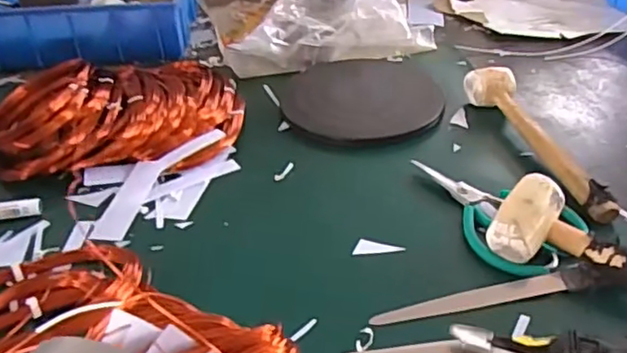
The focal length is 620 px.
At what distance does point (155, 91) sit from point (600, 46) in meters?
0.658

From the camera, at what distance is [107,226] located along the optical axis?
596 millimetres

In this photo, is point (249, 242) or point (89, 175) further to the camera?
point (89, 175)

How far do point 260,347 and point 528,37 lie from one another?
2.752ft

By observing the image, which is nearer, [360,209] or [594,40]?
[360,209]

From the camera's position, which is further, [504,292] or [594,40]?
[594,40]

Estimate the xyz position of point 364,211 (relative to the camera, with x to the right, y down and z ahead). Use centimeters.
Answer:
(4.9, 3.3, 58.7)

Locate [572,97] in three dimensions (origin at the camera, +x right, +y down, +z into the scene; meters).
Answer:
(0.339, -0.103, 0.779)

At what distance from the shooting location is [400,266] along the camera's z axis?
20.54 inches

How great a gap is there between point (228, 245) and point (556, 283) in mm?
281

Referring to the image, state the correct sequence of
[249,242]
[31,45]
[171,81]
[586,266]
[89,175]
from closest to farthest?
[586,266] < [249,242] < [89,175] < [171,81] < [31,45]

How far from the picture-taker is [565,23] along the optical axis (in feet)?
3.286

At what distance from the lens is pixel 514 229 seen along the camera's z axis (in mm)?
488

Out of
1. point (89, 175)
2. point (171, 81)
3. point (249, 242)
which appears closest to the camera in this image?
point (249, 242)

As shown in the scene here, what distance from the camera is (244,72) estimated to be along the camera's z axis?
0.825 meters

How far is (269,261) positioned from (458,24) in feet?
2.035

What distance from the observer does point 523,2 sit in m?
1.084

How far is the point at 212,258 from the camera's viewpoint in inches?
21.32

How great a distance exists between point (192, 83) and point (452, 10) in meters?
0.494

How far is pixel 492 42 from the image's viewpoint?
0.937 m

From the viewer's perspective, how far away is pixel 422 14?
1.013 meters

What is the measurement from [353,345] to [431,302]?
0.254ft

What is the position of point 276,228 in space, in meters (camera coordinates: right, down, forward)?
(-0.033, 0.048, 0.578)
